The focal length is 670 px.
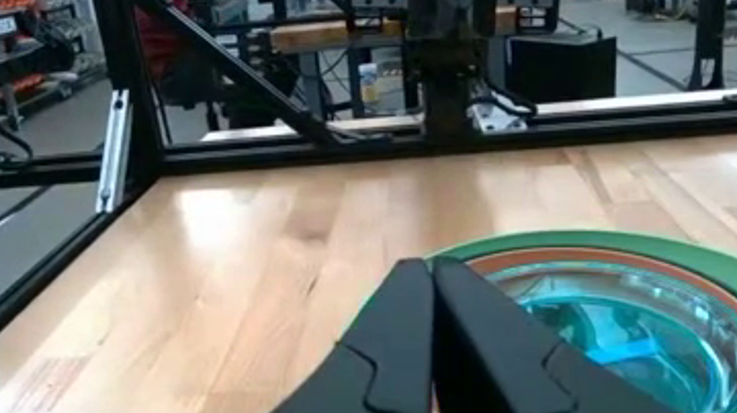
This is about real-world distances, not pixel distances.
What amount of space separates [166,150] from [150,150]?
40 mm

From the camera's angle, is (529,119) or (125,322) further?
(529,119)

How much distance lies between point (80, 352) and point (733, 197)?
0.54m

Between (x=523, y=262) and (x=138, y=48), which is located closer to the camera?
(x=523, y=262)

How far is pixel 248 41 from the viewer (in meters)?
2.25

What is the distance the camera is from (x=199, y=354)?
17.08 inches

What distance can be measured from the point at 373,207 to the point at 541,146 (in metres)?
0.23

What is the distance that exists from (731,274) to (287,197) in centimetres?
42.8

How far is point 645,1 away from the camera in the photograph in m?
4.87

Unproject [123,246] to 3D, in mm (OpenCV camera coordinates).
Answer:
(-228, 37, 617)

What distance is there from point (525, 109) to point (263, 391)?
536 mm

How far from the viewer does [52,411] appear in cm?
39.1

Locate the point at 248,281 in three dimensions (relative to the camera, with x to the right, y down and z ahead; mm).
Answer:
(-94, 59, 523)

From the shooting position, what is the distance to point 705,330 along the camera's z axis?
345 mm

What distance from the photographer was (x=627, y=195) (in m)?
0.61

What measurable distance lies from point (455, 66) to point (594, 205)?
233 mm

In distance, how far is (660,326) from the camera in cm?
36.2

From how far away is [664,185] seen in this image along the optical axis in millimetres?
619

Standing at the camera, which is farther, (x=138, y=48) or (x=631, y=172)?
(x=138, y=48)

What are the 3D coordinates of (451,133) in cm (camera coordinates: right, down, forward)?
(9.4, -8.3, 76.2)

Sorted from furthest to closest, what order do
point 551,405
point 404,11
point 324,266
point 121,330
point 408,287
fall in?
1. point 404,11
2. point 324,266
3. point 121,330
4. point 408,287
5. point 551,405

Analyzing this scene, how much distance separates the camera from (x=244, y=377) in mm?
407

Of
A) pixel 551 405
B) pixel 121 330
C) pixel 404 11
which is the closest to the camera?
pixel 551 405
